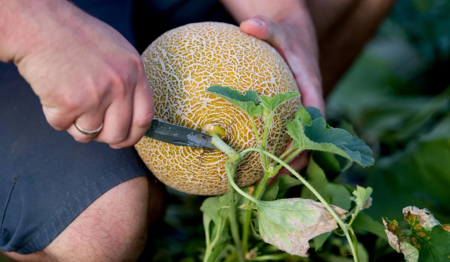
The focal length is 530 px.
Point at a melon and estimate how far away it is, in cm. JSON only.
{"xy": [204, 109], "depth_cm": 55.2}
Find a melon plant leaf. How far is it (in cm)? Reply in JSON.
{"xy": [294, 223], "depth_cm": 48.7}
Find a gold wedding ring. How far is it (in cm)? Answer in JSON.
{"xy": [88, 131], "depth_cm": 49.4}
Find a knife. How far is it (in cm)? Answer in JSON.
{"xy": [178, 135], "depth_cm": 53.1}
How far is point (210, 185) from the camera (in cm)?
59.3
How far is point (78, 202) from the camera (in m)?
0.588
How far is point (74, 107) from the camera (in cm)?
47.6
